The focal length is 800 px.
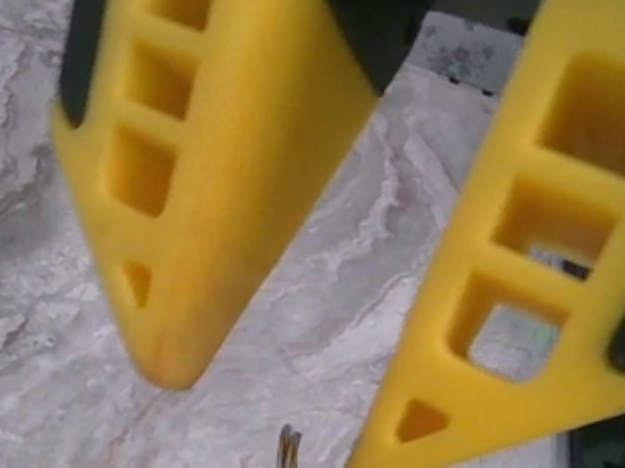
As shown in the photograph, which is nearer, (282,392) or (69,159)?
(69,159)

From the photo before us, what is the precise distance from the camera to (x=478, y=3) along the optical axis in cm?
13.3

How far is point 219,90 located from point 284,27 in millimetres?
13

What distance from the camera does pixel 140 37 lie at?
0.319ft

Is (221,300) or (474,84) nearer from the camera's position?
(221,300)

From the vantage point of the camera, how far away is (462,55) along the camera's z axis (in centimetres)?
70.6

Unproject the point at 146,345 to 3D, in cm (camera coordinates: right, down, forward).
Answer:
(-2.2, 1.4, 10.2)

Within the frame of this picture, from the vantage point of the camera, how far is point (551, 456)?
407mm

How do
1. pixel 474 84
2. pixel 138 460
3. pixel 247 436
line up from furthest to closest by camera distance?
pixel 474 84 > pixel 247 436 > pixel 138 460

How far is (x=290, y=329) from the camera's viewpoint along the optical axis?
417mm

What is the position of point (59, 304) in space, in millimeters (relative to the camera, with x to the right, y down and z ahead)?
(-125, 35, 385)

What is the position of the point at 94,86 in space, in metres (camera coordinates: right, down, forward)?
(-0.028, -0.019, 0.101)

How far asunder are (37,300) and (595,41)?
0.351 metres

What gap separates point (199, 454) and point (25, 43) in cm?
32.1

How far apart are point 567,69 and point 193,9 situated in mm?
49

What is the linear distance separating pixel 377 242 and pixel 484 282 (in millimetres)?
400

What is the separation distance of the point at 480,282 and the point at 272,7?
1.62 inches

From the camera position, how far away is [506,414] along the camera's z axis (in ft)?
0.276

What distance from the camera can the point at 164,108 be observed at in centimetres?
10.6

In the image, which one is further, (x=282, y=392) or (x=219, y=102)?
(x=282, y=392)

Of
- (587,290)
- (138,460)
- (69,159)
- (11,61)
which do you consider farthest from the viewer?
(11,61)

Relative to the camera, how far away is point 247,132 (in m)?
0.101

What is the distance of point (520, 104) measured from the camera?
7.9 centimetres
